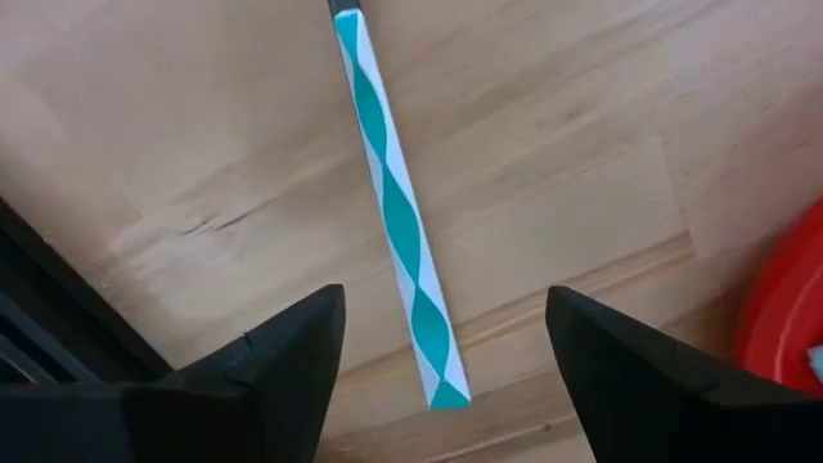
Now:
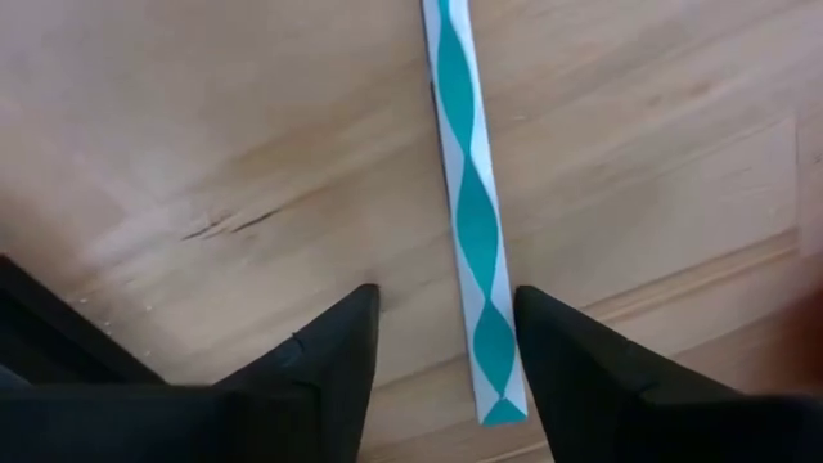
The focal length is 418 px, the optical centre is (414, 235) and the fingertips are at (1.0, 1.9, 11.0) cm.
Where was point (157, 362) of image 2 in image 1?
[161, 341]
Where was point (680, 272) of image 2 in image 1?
[591, 271]
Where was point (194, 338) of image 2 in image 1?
[191, 320]
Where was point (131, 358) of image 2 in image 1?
[140, 338]
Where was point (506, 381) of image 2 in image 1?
[444, 363]
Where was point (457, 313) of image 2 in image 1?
[399, 302]
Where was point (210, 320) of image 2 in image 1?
[201, 304]
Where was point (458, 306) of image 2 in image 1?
[398, 296]
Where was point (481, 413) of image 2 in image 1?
[428, 395]
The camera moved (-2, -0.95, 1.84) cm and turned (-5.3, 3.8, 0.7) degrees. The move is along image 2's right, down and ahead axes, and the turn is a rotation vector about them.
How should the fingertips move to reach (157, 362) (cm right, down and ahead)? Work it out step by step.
Match in image 1: (161, 341)
Lens distortion: small
Without the rotation = (161, 341) rotated by (5.3, -3.8, -0.7) degrees = (128, 308)
Disparity in y = 308 - 362 = -54 px
Pixels from centre = 308 - 235 = 73 px
Depth = (focal length * move down - pixels from centre * move ahead) / disparity = (418 * (-0.95) - 73 * 1.84) / (-54) = (-397.1 - 134.32) / (-54) = -531.42 / (-54) = 9.8 cm
Right of the camera = (x - centre x) * depth / focal length = (157 - 414) * 9.8 / 418 = -6.0 cm
Down from the camera = (y - centre y) * depth / focal length = (362 - 235) * 9.8 / 418 = 3.0 cm
From the fingertips = (right, down, depth) - fingertips = (-6.0, 3.0, 9.8) - (1.0, 1.9, 11.0) = (-7.0, 1.1, -1.2) cm
If I closed now, would that point be between the fingertips? no
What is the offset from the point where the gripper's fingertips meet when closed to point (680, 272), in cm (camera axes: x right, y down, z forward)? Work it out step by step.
Match in image 1: (591, 271)
Lens distortion: small
Without the rotation = (591, 271) rotated by (5.3, -3.8, -0.7) degrees = (559, 230)
Disparity in x = 559 - 680 = -121 px
Pixels from centre = 559 - 414 = 145 px
Depth = (focal length * move right - pixels from centre * move ahead) / disparity = (418 * (-2) - 145 * 1.84) / (-121) = (-836 - 266.8) / (-121) = -1102.8 / (-121) = 9.1 cm
Right of the camera = (x - centre x) * depth / focal length = (680 - 414) * 9.1 / 418 = 5.8 cm
Down from the camera = (y - centre y) * depth / focal length = (272 - 235) * 9.1 / 418 = 0.8 cm
From the fingertips = (right, down, depth) - fingertips = (5.8, 0.8, 9.1) - (1.0, 1.9, 11.0) = (4.8, -1.1, -1.9) cm
If I closed now, would that point be between the fingertips? maybe
